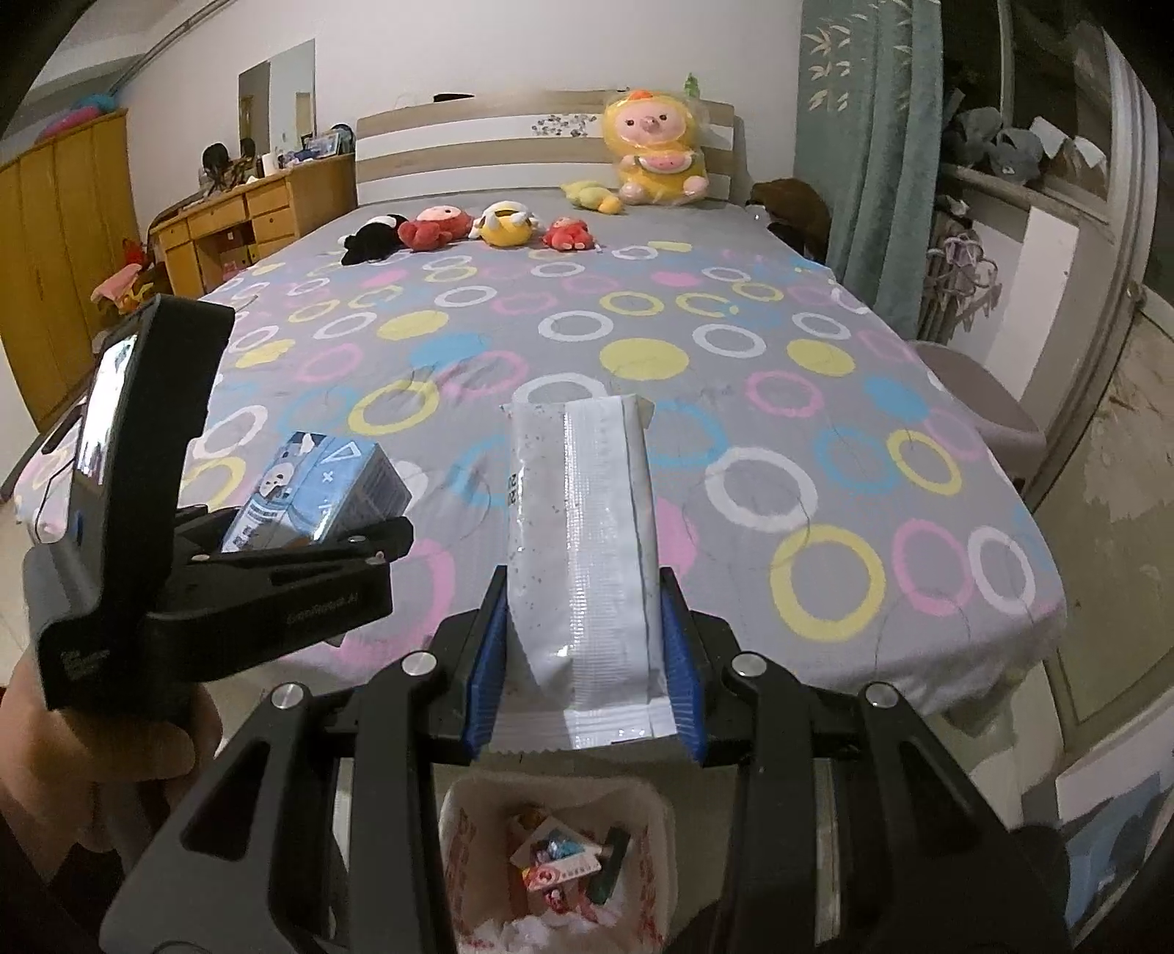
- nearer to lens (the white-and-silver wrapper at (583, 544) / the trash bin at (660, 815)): the white-and-silver wrapper
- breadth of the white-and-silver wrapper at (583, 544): 3.6 centimeters
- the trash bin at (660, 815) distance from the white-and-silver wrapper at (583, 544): 41.6 centimeters
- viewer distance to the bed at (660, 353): 56.1 centimeters
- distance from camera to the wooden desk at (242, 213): 138.2 centimeters
